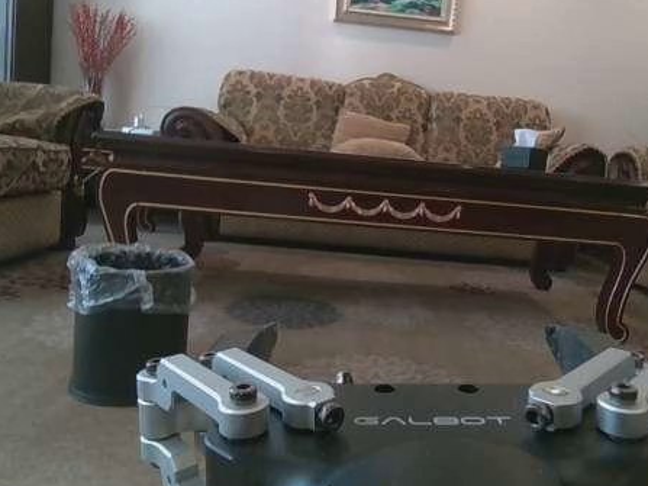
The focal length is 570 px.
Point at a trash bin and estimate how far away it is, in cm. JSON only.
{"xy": [128, 290], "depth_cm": 104.7}
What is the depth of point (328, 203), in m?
1.694
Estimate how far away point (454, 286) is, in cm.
239.6
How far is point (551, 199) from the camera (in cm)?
172.7
